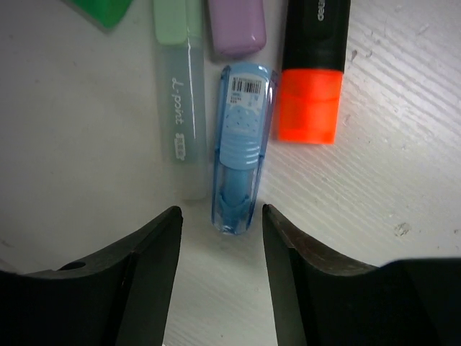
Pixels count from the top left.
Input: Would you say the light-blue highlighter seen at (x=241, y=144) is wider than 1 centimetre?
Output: yep
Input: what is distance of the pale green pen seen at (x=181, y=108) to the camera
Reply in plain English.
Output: 13.6 centimetres from the camera.
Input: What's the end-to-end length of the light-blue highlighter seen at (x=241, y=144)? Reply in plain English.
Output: I'd say 8.3 centimetres.
